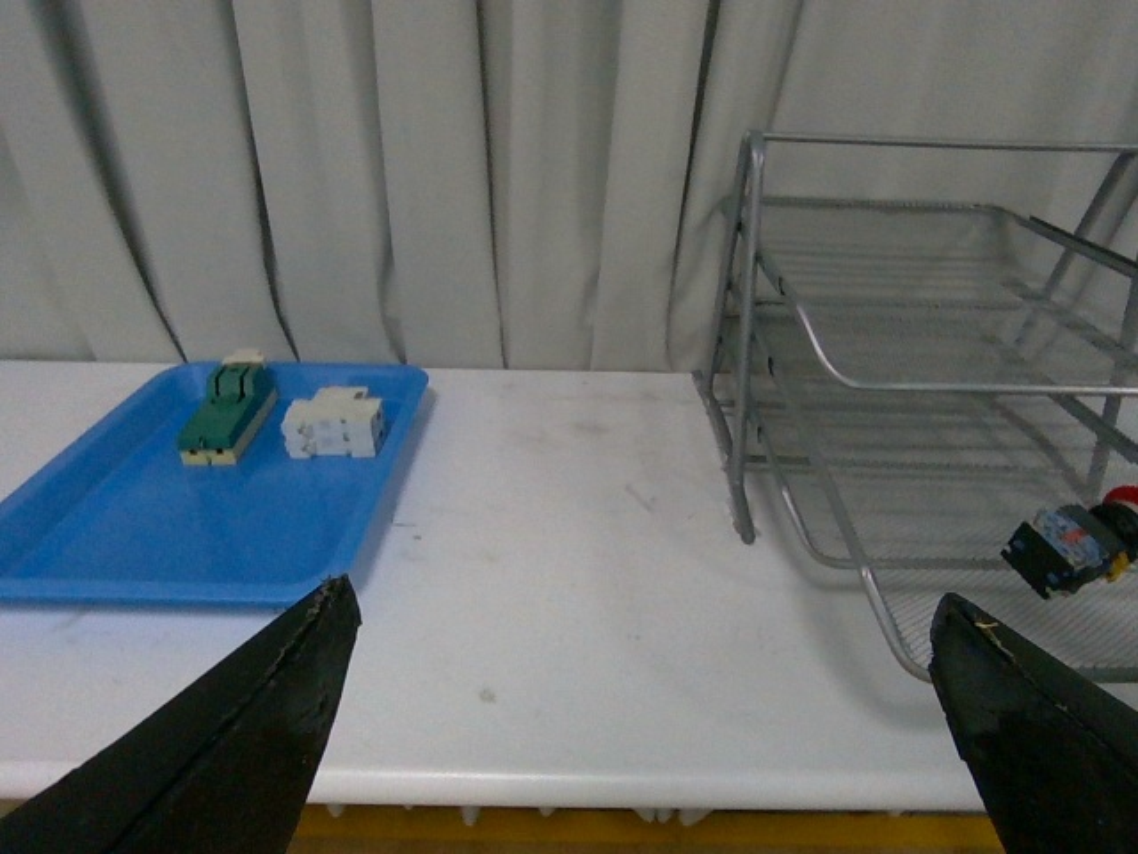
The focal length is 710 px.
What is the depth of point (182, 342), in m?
0.721
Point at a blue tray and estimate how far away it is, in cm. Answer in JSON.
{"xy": [107, 534], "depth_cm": 51.6}
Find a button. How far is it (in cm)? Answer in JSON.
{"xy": [1067, 538], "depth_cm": 32.5}
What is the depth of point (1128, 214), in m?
0.555
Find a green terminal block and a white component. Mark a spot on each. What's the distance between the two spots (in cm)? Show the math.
Green terminal block: pixel (224, 410), depth: about 60.4 cm
White component: pixel (333, 424), depth: about 57.8 cm
Gap across the image: about 10.3 cm
Depth gap = 60.4 - 57.8 = 2.6 cm
Total distance = sqrt(gap across the image^2 + depth gap^2) = sqrt(10.3^2 + 2.6^2) = 10.6 cm
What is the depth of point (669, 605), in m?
0.461
